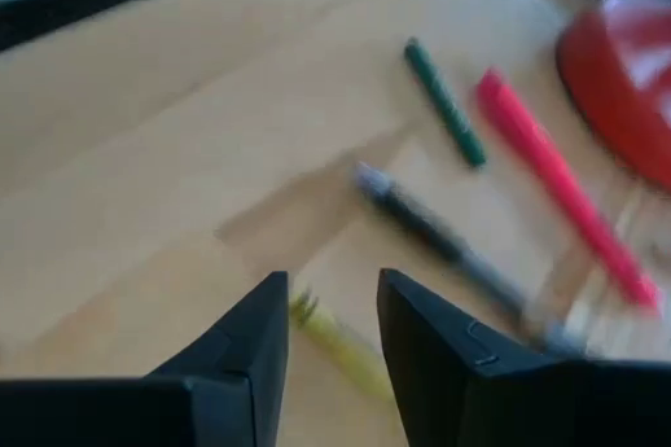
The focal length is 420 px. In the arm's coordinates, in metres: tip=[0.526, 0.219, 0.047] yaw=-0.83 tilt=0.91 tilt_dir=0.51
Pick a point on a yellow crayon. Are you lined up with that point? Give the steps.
Yellow crayon: pixel (338, 346)
Going straight down, the gripper lands at: (293, 323)
Error right in the picture ≈ 0.016 m
Error up in the picture ≈ -0.006 m
Picture right, in the arm's axes = (cos(yaw), sin(yaw)) = (cos(-0.83), sin(-0.83)) = (0.675, -0.738)
Picture up, in the arm's axes = (-sin(yaw), cos(yaw)) = (0.738, 0.675)
Move = error right · picture right + error up · picture up = 0.016 · (0.675, -0.738) + (-0.006) · (0.738, 0.675) = (0.006, -0.016) m
Goal = tip + move = (0.526, 0.219) + (0.006, -0.016) = (0.532, 0.203) m
Distance to move = √(0.006² + (-0.016)²) = 0.017 m
Lined up (within 0.02 m)? 0.017 < 0.02, so yes
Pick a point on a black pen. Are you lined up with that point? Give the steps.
Black pen: pixel (441, 245)
Going straight down, the gripper lands at: (293, 323)
Error right in the picture ≈ 0.059 m
Error up in the picture ≈ 0.034 m
Picture right, in the arm's axes = (cos(yaw), sin(yaw)) = (cos(-0.83), sin(-0.83)) = (0.675, -0.738)
Picture up, in the arm's axes = (-sin(yaw), cos(yaw)) = (0.738, 0.675)
Move = error right · picture right + error up · picture up = 0.059 · (0.675, -0.738) + 0.034 · (0.738, 0.675) = (0.065, -0.021) m
Goal = tip + move = (0.526, 0.219) + (0.065, -0.021) = (0.591, 0.198) m
Distance to move = √(0.065² + (-0.021)²) = 0.068 m
Lined up (within 0.02 m)? 0.068 ≥ 0.02, so no
